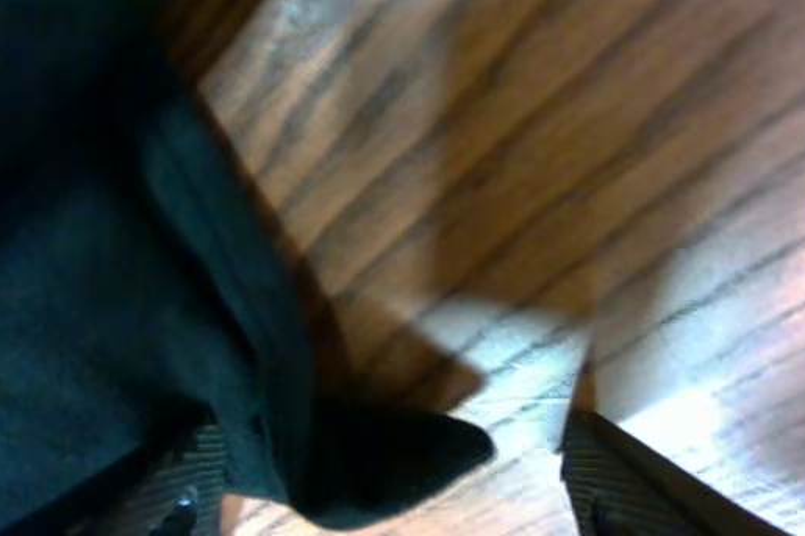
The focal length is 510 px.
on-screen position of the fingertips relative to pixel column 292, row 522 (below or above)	above
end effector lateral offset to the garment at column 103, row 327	5 cm to the left
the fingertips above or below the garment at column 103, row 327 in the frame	below
